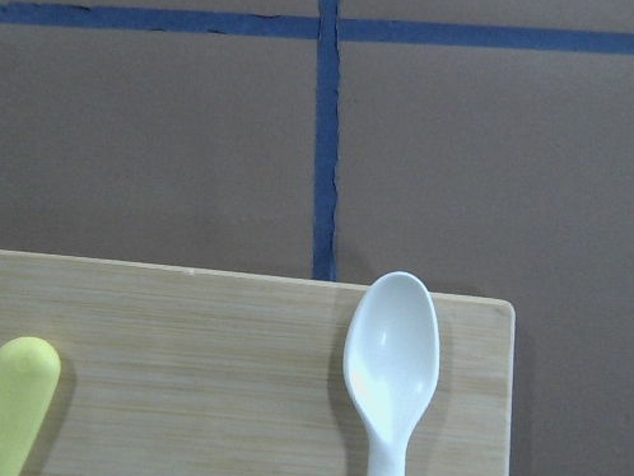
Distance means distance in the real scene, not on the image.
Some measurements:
I'm wondering how far pixel (285, 323) is from pixel (60, 367).

8.0 cm

Need depth of pixel (278, 107) from the camera.

24.3 cm

is pixel (344, 57) further away than 10 cm from cam

yep

Find the distance between pixel (321, 19) and the camera.

24.8 cm

does pixel (285, 323) sit further than 13 cm away from the lens

yep

Estimate the real-world distance between pixel (321, 19) and pixel (278, 107).

4.2 cm

What distance is pixel (270, 177) from the camera at?

23.9 cm

Distance of pixel (127, 302) relative to pixel (270, 177)?

7.3 cm

